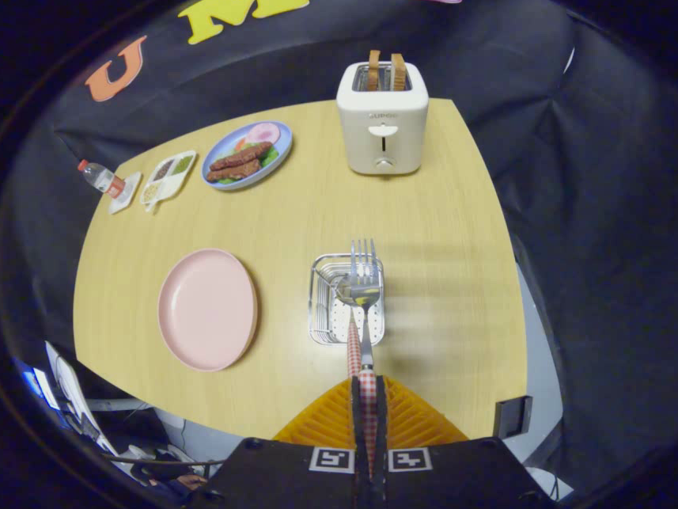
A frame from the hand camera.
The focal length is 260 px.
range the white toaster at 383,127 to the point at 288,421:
48.7 cm
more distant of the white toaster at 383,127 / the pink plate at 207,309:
The pink plate
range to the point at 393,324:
32.3 cm
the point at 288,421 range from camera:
28.5 cm
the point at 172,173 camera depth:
50.8 cm
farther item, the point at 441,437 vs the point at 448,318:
The point at 448,318
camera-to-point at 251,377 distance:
32.1 cm
